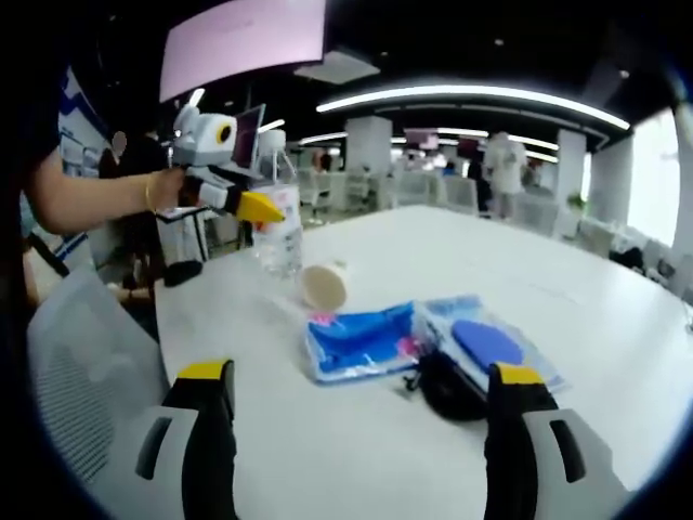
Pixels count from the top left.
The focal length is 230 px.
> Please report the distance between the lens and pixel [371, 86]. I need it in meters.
3.43 m
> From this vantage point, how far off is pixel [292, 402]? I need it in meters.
0.19 m
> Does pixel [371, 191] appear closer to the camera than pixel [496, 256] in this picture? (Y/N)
N
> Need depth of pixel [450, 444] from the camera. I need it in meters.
0.14 m
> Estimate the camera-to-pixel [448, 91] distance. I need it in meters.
2.88 m
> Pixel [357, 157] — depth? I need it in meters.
5.07 m
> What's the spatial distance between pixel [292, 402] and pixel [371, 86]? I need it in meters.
4.83 m
